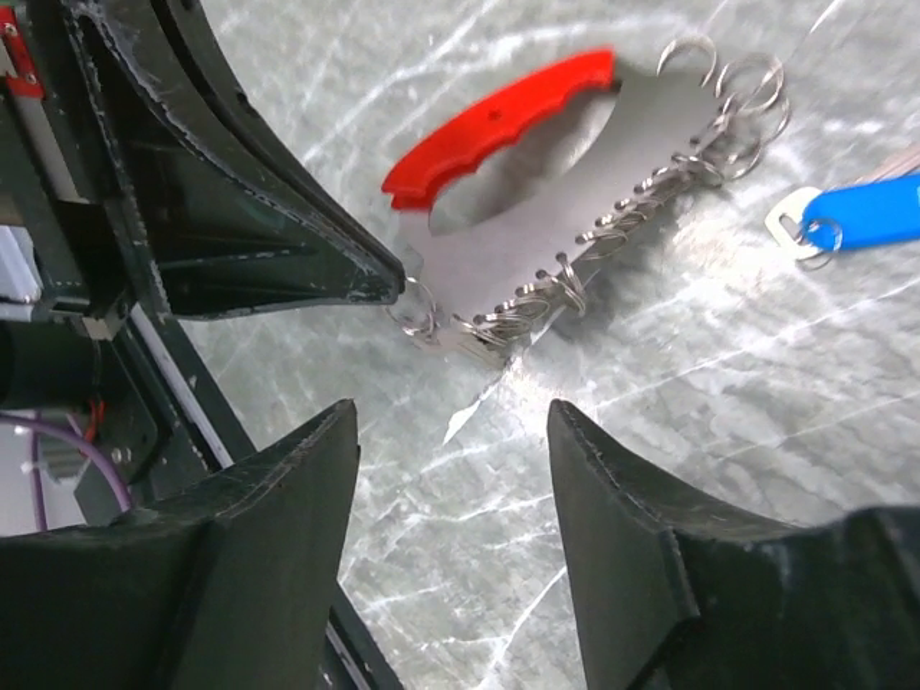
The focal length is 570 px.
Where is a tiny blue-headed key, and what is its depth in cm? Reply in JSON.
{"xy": [873, 214], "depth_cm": 19.3}
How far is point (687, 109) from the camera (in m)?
0.229
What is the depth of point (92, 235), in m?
0.173
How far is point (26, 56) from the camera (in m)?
0.129
